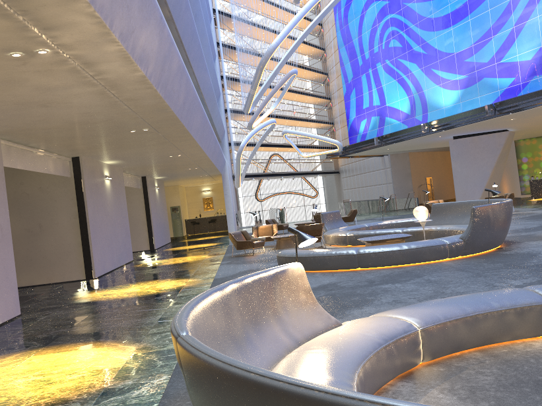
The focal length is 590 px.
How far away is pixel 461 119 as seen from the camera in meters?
28.3

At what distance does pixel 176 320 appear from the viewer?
9.58 feet

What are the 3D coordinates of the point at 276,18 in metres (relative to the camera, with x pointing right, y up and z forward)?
(0.56, 17.89, 56.61)

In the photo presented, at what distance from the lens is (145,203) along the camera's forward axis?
2682 cm

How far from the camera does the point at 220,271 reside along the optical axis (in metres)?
14.3

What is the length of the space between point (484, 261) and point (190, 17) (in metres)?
9.52

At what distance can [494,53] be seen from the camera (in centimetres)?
2795

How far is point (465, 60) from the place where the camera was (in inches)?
1178

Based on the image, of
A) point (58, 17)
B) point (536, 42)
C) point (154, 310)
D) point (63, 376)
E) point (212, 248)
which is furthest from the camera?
point (536, 42)

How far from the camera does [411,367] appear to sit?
4.79m

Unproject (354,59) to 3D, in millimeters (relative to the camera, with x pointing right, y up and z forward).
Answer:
(5726, 9831, 40332)

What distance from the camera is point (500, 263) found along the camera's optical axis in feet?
34.1

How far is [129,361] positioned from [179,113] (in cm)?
654

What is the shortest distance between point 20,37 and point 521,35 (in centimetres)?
2531

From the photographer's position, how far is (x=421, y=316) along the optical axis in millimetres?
5077

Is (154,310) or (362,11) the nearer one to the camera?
(154,310)

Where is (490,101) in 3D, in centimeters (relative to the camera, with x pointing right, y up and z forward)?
(1053, 491, 2859)

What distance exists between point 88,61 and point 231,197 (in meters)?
26.6

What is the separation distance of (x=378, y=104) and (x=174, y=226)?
1556cm

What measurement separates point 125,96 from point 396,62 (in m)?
29.1

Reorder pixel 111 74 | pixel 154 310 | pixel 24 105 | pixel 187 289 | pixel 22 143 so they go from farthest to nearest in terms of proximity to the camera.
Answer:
pixel 22 143
pixel 187 289
pixel 154 310
pixel 24 105
pixel 111 74

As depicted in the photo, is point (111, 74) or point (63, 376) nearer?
point (63, 376)
